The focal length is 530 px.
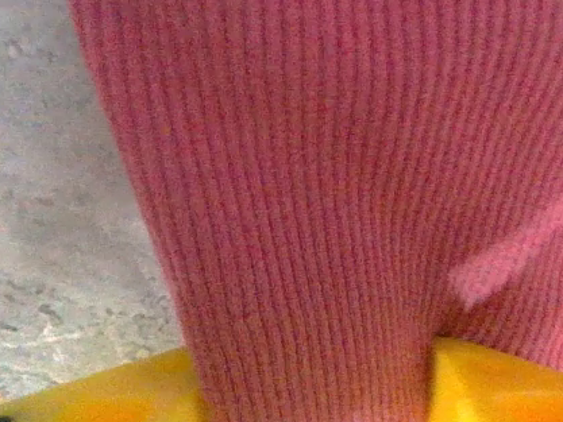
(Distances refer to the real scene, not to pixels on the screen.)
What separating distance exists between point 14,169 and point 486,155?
2.49 inches

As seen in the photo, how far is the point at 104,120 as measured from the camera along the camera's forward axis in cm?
6.8

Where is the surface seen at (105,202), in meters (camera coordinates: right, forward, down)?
(-0.024, 0.074, -0.001)

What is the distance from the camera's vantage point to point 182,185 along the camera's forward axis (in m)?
0.07

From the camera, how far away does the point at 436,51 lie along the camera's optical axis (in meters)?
0.06

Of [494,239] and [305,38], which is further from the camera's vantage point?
[494,239]

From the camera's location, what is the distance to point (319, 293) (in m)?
0.07

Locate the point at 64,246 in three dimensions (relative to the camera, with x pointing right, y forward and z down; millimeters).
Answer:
(-30, 76, 5)

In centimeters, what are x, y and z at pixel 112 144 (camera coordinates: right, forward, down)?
(-2.2, 7.0, -0.9)

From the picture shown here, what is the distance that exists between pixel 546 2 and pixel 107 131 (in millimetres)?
57

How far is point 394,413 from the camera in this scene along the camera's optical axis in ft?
0.29

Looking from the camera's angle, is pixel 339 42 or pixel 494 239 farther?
pixel 494 239

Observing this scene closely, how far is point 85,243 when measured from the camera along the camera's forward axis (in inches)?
3.03

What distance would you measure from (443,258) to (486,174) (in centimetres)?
1.5

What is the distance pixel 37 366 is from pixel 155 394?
0.083ft

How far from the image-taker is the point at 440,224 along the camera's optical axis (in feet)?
0.26

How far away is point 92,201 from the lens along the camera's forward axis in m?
0.07

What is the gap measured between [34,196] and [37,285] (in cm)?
1.5

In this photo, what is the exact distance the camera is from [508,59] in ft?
0.21
